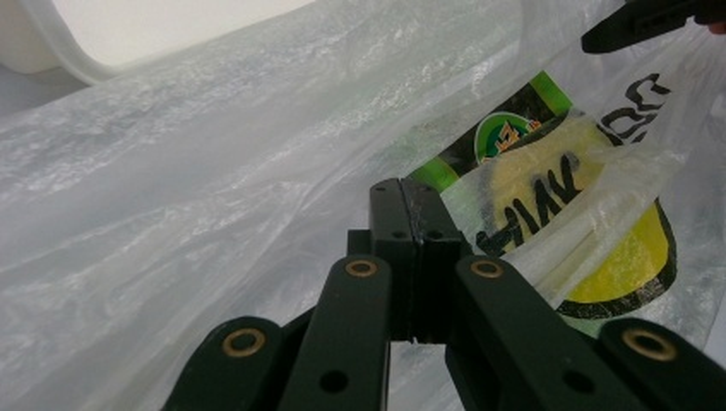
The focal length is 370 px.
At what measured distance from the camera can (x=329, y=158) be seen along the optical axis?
144 millimetres

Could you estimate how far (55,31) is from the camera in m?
0.09

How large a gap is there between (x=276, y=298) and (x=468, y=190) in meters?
0.08

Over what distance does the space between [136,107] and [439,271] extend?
0.11m

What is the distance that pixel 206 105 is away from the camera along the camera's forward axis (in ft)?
0.39

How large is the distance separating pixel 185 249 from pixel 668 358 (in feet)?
0.35

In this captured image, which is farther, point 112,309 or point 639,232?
point 639,232

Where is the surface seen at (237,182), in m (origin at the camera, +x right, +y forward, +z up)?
(-0.040, 0.118, 0.007)

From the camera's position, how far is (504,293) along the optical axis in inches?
2.54

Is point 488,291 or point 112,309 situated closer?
point 488,291

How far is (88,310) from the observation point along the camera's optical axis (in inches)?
3.62

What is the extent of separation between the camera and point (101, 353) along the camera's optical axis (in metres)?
0.09

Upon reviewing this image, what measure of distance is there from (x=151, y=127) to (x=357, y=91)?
83 mm

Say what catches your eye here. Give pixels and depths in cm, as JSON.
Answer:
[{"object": "packet", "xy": [589, 225], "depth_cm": 13.3}]

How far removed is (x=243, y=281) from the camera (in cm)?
10.6

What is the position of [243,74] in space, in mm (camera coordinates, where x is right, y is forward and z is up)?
(-42, 130, 46)

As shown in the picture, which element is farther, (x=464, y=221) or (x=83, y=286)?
(x=464, y=221)

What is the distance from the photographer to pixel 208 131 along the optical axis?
0.12m
